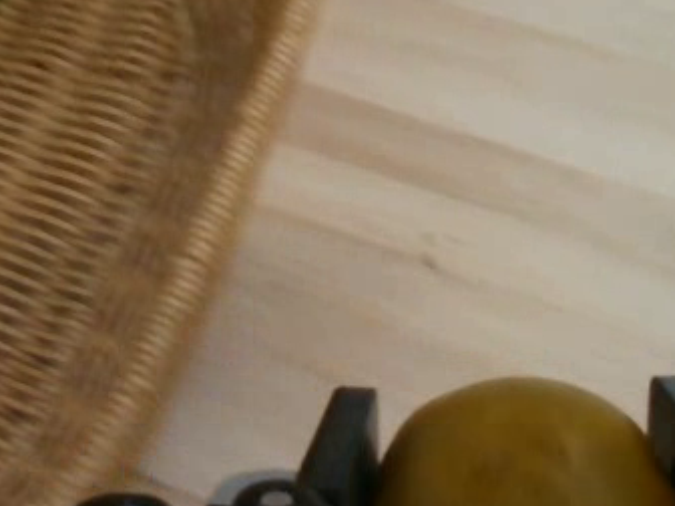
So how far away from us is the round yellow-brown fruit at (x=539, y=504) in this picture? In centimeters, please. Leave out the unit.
15.3
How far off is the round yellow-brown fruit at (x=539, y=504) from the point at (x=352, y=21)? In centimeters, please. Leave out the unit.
28.8
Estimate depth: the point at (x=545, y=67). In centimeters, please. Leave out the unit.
40.8
